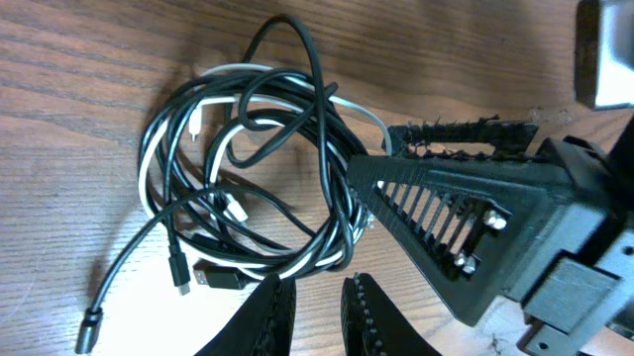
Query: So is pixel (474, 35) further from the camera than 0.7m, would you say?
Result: No
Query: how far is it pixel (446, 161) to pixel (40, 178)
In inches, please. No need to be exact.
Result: 8in
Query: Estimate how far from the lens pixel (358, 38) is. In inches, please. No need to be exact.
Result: 10in
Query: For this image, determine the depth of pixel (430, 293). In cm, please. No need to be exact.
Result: 34cm
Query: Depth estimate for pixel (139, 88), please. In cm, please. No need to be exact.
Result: 19cm
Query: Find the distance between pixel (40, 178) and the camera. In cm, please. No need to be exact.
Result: 18cm
